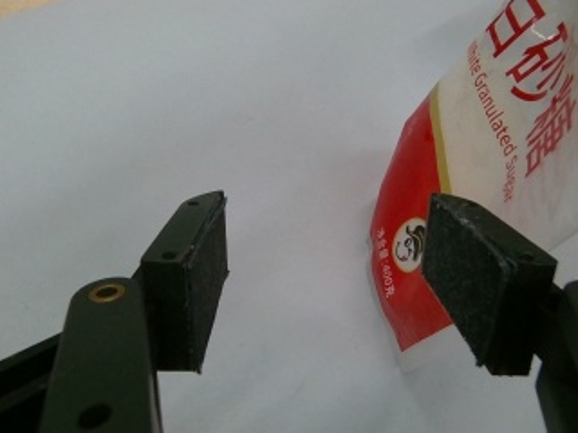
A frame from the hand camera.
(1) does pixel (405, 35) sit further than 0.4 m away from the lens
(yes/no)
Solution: no
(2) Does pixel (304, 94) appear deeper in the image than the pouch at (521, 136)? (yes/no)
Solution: yes
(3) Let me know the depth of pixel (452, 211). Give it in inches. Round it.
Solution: roughly 4 in
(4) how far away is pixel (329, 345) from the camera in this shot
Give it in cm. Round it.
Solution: roughly 17 cm
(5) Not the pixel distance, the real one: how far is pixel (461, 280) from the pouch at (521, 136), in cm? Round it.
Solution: roughly 7 cm
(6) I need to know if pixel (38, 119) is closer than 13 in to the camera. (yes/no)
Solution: yes
